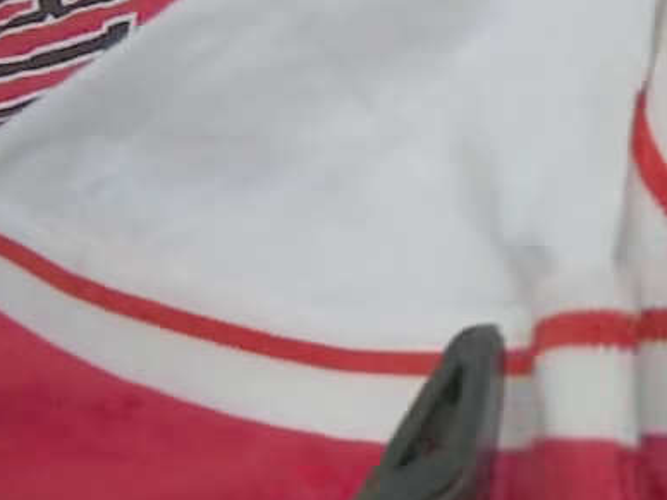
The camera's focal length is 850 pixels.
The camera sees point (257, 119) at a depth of 16.2cm.
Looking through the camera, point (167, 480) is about 14.6cm away.
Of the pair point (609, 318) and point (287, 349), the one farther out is point (287, 349).
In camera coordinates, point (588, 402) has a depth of 9.9cm.
